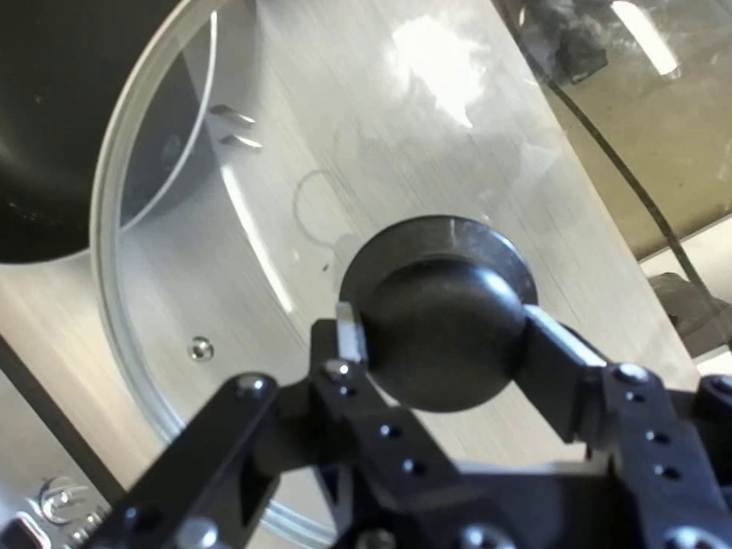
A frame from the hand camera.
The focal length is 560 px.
camera proximity the surface at 181,492 vs the surface at 544,364: the surface at 181,492
more distant: the surface at 548,485 or the surface at 62,223: the surface at 62,223
the surface at 508,479 range from camera: 9.6cm
